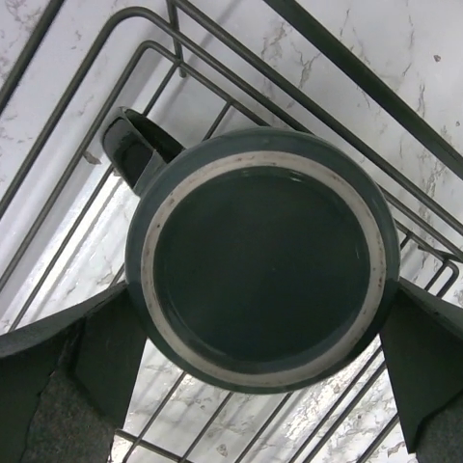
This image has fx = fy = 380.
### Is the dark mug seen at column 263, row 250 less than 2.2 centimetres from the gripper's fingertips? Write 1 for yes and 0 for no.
0

